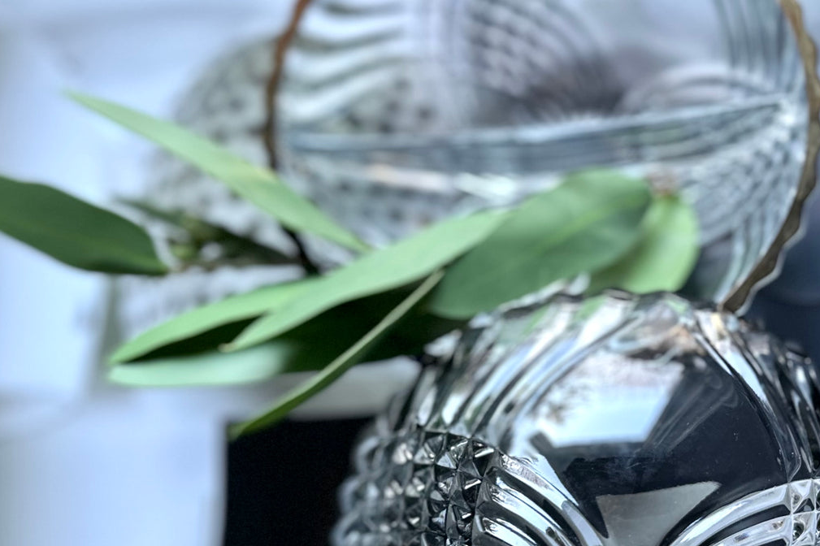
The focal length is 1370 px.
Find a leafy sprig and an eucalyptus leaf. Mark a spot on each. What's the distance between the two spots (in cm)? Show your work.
Leafy sprig: at (353, 290), depth ≈ 31.3 cm
Eucalyptus leaf: at (283, 348), depth ≈ 32.7 cm
Difference in the image plane ≈ 2.2 cm
Depth difference = 32.7 - 31.3 = 1.4 cm
Total distance = √(difference in the image plane² + depth difference²) = √(2.2² + 1.4²) = 2.6 cm
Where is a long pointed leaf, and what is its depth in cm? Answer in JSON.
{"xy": [229, 172], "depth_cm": 35.0}
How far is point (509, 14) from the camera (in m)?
0.445
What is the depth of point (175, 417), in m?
0.433
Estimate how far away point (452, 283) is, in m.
0.325
